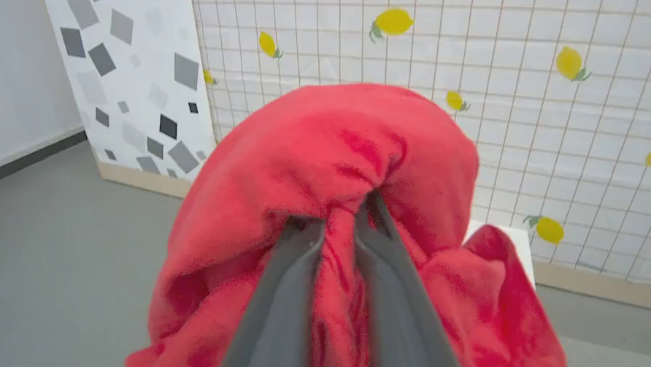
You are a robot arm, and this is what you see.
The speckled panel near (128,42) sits 0.936 meters from the camera.
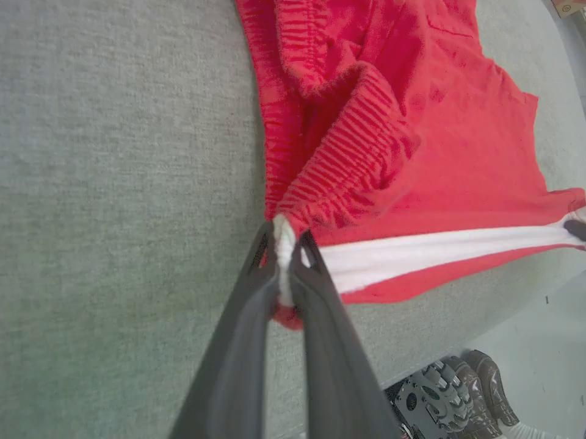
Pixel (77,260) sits 0.097 meters from the camera.
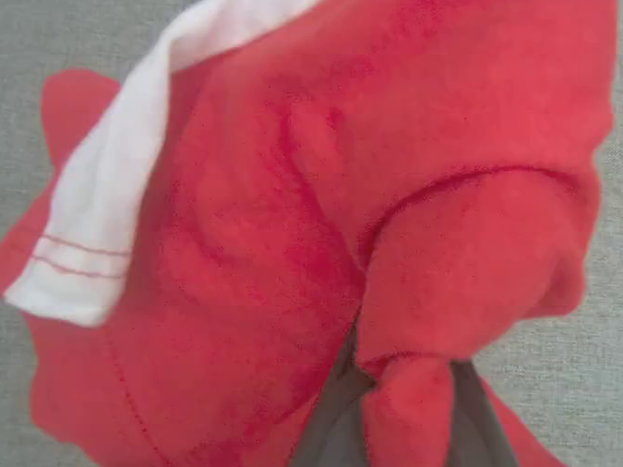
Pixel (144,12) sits 0.189 meters from the camera.
